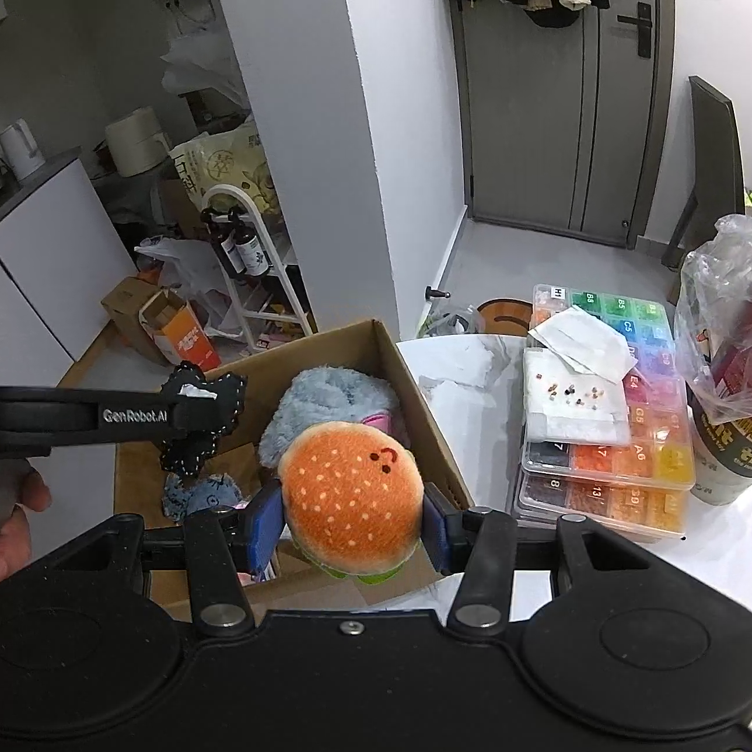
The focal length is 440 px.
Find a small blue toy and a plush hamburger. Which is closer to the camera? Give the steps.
Small blue toy: at (214, 490), depth ≈ 31.3 cm
Plush hamburger: at (350, 485), depth ≈ 12.5 cm
Compare the depths: 12.5 < 31.3
Closer to the camera: plush hamburger
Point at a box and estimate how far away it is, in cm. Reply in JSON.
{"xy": [165, 317], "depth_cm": 126.3}
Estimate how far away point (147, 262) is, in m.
1.581
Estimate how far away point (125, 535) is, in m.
0.078
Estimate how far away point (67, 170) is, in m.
1.195
